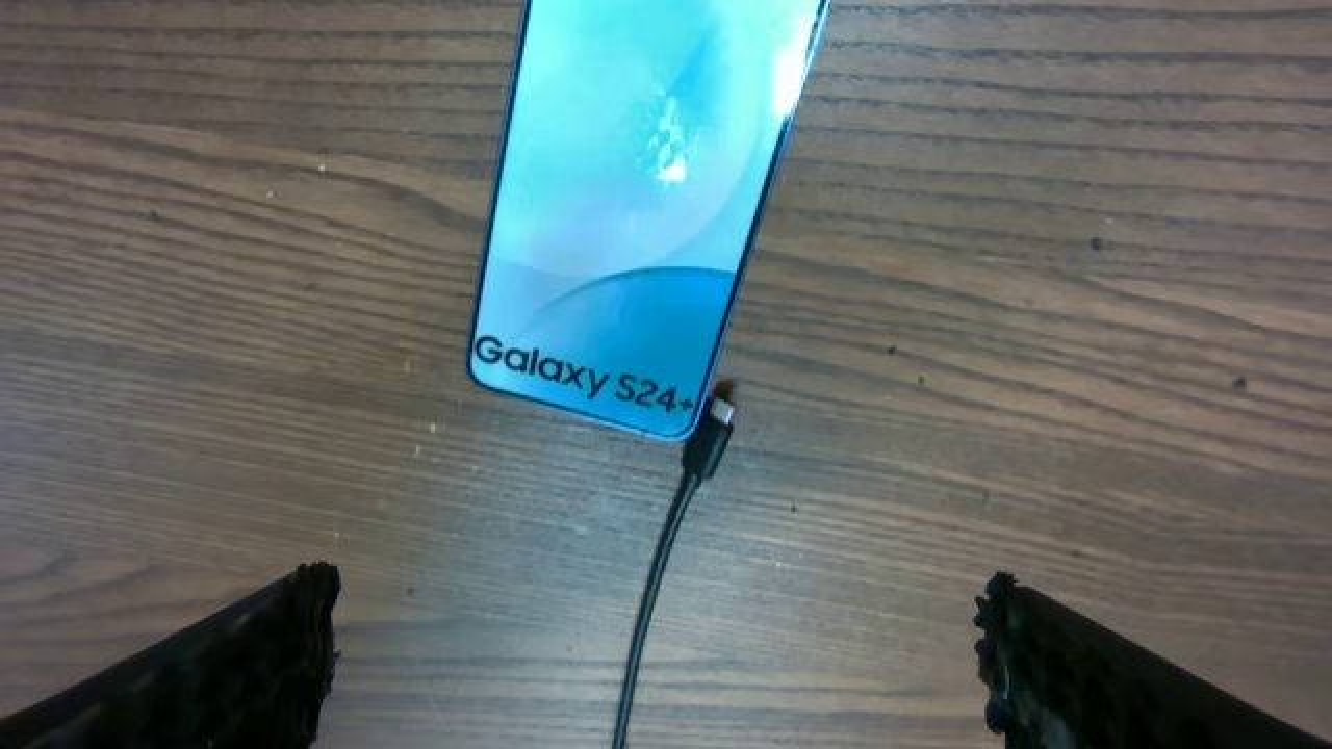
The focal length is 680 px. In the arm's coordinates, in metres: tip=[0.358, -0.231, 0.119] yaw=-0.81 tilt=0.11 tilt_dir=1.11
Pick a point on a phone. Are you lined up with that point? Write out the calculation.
Phone: pixel (658, 82)
Going straight down, the gripper lands at: (680, 355)
Offset right in the picture ≈ -0.008 m
Offset up in the picture ≈ 0.076 m
Picture right, in the arm's axes = (cos(yaw), sin(yaw)) = (cos(-0.81), sin(-0.81)) = (0.689, -0.724)
Picture up, in the arm's axes = (-sin(yaw), cos(yaw)) = (0.724, 0.689)
Move = offset right × picture right + offset up × picture up = -0.008 × (0.689, -0.724) + 0.076 × (0.724, 0.689) = (0.050, 0.058) m
Target = tip + move = (0.358, -0.231) + (0.050, 0.058) = (0.408, -0.173) m
Length of the move = √(0.050² + 0.058²) = 0.077 m
Lined up (within 0.02 m)? 0.077 ≥ 0.02, so no
